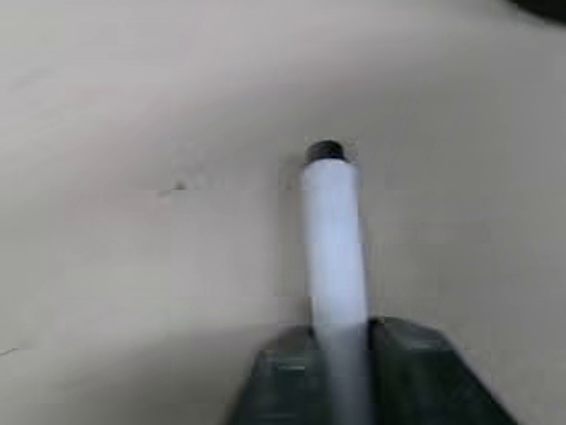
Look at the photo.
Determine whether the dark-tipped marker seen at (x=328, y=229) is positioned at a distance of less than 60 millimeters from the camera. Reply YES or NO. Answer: NO
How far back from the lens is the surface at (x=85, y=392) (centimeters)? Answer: 10 centimeters
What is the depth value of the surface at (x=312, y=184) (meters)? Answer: 0.10 meters
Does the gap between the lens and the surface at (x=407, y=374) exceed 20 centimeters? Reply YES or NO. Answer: NO
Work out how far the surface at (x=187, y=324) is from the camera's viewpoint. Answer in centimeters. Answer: 11 centimeters
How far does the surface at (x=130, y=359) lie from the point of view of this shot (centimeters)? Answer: 11 centimeters
